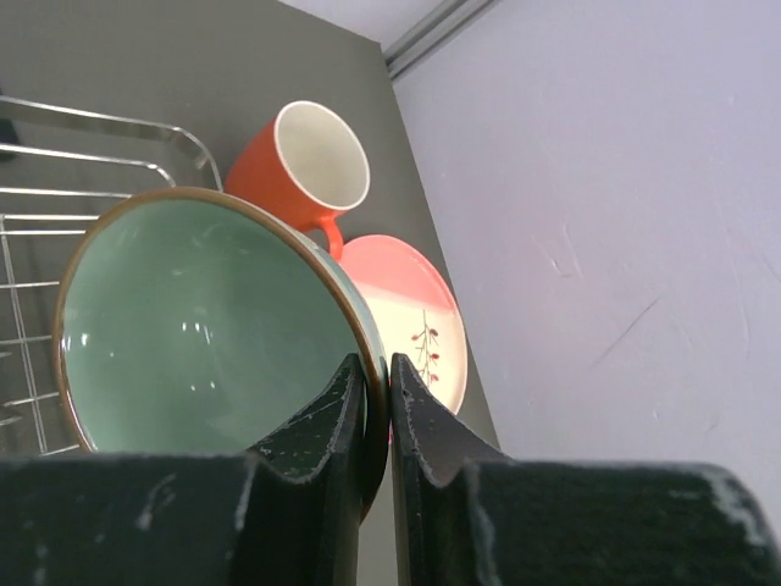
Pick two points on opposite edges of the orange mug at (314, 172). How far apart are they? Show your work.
Actual span ~ 8.5 cm
Edge pixels: (255, 136), (360, 201)
Span in pixels = sqrt((360 - 255)**2 + (201 - 136)**2) = 123 px
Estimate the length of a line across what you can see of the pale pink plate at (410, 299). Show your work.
Actual span ~ 20.0 cm
Edge pixels: (375, 236), (459, 405)
Span in pixels = sqrt((459 - 375)**2 + (405 - 236)**2) = 189 px
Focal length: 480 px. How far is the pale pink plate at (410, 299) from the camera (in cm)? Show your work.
Distance = focal length * actual span / span in pixels = 480 * 20.0 / 189 = 50.8 cm
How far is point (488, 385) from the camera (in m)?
0.600
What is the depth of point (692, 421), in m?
0.464
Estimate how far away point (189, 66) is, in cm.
39.8
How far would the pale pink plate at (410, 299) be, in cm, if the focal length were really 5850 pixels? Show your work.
Distance = focal length * actual span / span in pixels = 5850 * 20.0 / 189 = 619.0 cm
